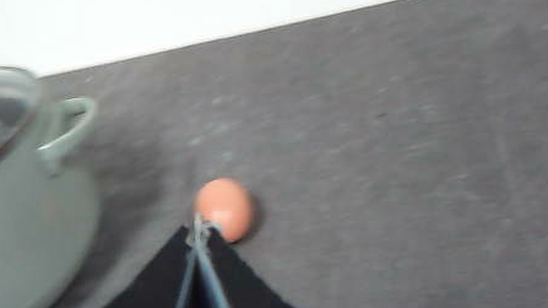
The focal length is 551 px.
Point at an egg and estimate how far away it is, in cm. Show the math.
Pixel: (226, 207)
Opposite edges: (200, 190), (252, 225)
Apparent size = sqrt((252 - 200)^2 + (225 - 190)^2) = 63 px
Real size ≈ 4.8 cm
Depth = focal length * real size / apparent size = 551 * 4.8 / 63 = 42.0 cm
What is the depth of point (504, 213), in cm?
37.5
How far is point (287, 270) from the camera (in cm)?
38.6
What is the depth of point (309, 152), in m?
0.494
